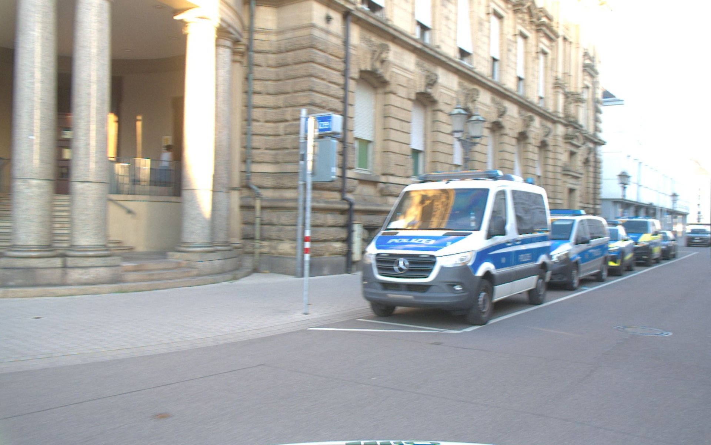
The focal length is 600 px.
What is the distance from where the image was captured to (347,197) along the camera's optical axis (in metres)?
17.5

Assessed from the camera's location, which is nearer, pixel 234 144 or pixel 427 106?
pixel 234 144

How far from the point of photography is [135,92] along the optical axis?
2010 centimetres

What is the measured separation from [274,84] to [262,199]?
3.10 meters

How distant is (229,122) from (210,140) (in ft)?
3.82

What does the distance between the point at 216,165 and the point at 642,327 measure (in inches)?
398

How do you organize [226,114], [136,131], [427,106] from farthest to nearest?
[427,106] > [136,131] > [226,114]

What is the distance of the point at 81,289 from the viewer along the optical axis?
1108 cm

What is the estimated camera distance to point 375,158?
1983 cm

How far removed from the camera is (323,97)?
16.3m

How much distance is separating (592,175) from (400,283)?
124ft

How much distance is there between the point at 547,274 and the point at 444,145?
1122cm

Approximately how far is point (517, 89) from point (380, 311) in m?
24.3

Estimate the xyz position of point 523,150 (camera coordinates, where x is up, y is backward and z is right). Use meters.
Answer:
(3.42, -31.49, 8.56)

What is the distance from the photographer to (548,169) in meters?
34.4

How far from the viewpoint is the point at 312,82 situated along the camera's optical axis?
16020 mm

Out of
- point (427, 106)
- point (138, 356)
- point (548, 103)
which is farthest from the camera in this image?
point (548, 103)

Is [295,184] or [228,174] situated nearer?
[228,174]

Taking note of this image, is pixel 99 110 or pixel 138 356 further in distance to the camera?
pixel 99 110

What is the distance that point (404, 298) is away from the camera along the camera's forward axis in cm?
900

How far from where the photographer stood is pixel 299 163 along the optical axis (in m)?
16.4

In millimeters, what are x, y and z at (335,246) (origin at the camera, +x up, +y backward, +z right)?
(-738, -16686, -729)

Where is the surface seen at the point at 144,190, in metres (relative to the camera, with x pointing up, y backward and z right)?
(0.90, -20.06, -7.26)
